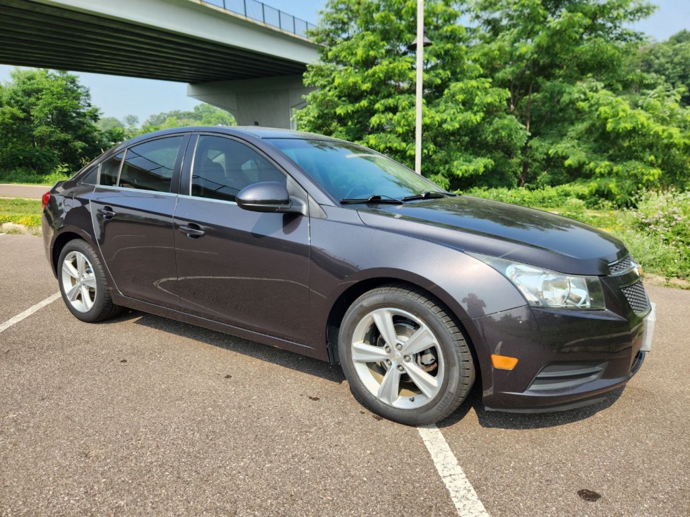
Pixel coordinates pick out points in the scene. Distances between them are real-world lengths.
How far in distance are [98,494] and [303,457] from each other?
883mm

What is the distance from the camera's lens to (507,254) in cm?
241

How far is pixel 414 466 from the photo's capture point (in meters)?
2.34

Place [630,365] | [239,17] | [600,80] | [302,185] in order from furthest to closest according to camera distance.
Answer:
[239,17] > [600,80] > [302,185] > [630,365]

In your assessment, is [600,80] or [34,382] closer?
[34,382]

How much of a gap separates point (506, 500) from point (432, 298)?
3.09 ft

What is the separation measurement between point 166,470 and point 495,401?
5.18 feet

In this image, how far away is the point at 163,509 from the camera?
6.65 ft

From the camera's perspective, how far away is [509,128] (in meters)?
15.1

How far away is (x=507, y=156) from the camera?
17062 mm

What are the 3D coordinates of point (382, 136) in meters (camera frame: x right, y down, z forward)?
(1.11, -3.64, 14.98)

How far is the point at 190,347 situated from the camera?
12.4 ft

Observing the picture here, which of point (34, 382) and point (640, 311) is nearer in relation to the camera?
point (640, 311)

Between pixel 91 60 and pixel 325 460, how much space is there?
3294 cm

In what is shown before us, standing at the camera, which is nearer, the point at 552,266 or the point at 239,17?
the point at 552,266

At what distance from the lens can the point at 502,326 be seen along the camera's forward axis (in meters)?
2.34

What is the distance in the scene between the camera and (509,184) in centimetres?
1681

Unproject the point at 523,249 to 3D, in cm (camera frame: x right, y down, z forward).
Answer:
(87, -4, 245)

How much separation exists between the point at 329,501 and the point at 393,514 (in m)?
0.27

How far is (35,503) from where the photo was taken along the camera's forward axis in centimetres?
205

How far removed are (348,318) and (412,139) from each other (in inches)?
507

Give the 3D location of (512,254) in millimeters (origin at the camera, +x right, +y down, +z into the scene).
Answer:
(802, -18, 2412)

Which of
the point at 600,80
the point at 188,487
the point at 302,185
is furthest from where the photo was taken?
the point at 600,80
